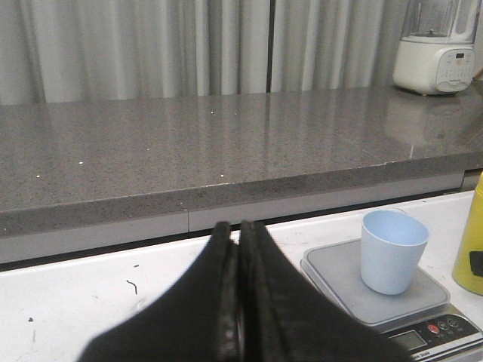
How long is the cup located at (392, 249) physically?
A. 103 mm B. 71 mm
A.
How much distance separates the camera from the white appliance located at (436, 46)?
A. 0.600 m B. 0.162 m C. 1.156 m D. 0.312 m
C.
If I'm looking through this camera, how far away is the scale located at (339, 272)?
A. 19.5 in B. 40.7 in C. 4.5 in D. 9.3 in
A.
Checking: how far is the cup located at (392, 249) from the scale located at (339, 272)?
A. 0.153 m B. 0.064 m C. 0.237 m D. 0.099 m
D.
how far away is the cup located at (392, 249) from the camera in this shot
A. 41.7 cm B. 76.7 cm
A.
